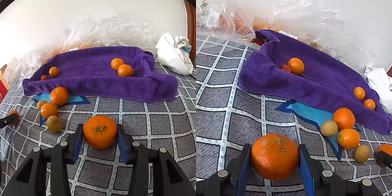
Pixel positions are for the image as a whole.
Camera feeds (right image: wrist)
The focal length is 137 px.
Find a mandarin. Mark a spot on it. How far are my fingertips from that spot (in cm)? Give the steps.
Where the fingertips would meet: at (274, 148), depth: about 13.1 cm
Mandarin: at (275, 157), depth: about 9.6 cm
Forward = object depth - fingertip depth = 9.6 - 13.1 = -3.5 cm
Right of the fingertips: about 0.1 cm
Down from the fingertips: about -0.2 cm
Total distance = sqrt(forward^2 + right^2 + down^2) = sqrt((-3.5)^2 + 0.1^2 + (-0.2)^2) = 3.5 cm
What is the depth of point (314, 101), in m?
0.202
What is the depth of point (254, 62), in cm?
15.8
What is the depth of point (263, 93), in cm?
18.4
